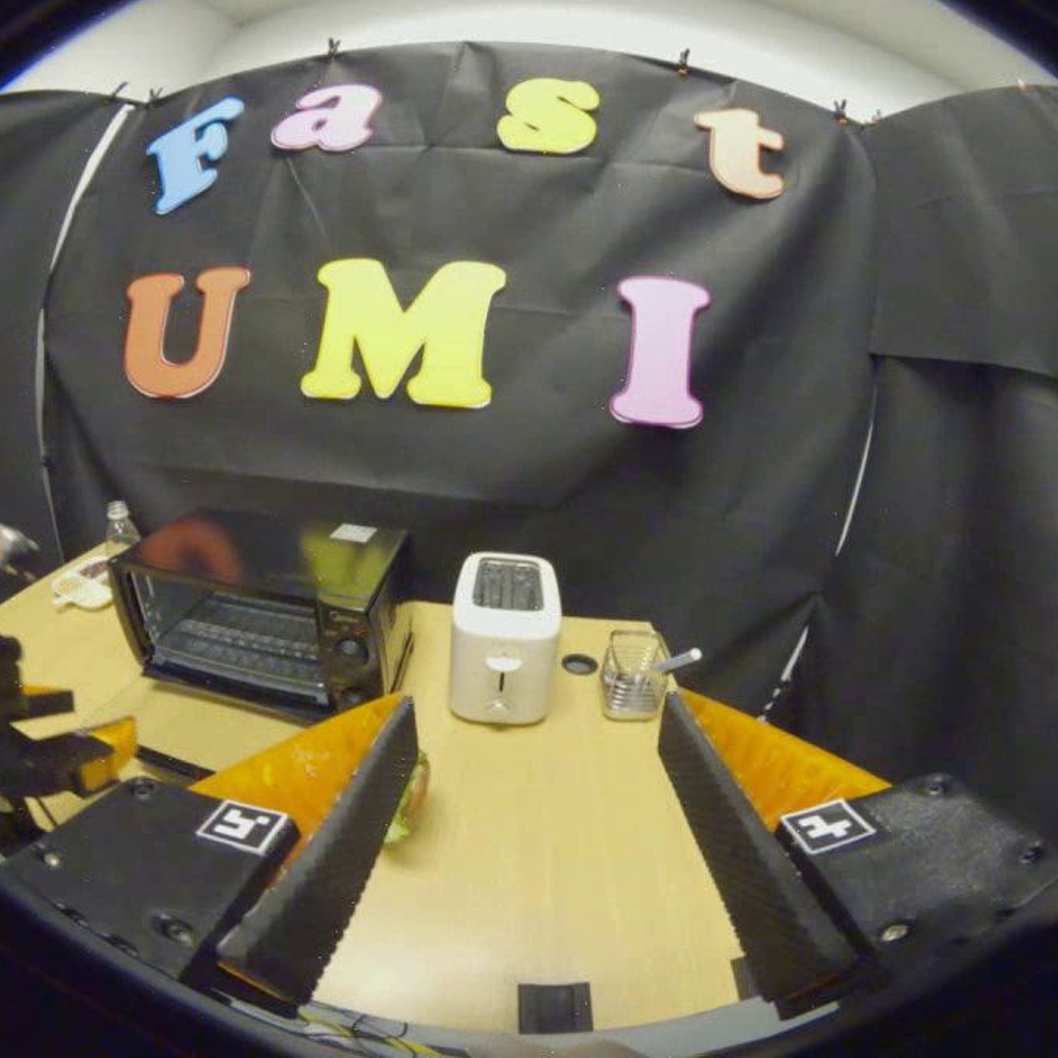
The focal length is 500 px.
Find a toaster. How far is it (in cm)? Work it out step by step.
Pixel: (498, 662)
Edge pixels: (453, 635), (557, 641)
Apparent size = √((557 − 453)² + (641 − 635)²) = 104 px
Physical size ≈ 10.8 cm
Depth = focal length × physical size ÷ apparent size = 500 × 10.8 ÷ 104 = 51.9 cm
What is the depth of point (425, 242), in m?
0.774
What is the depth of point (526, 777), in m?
0.454
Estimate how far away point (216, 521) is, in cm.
59.8
